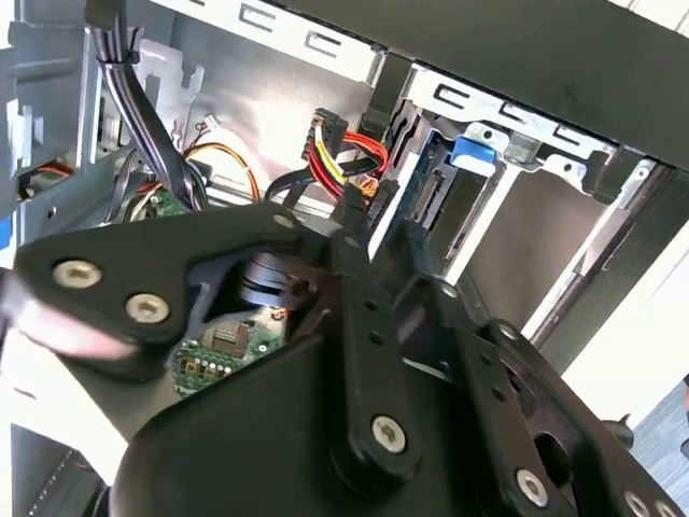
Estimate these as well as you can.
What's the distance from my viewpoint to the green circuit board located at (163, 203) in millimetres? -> 330
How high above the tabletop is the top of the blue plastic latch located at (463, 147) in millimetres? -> 158
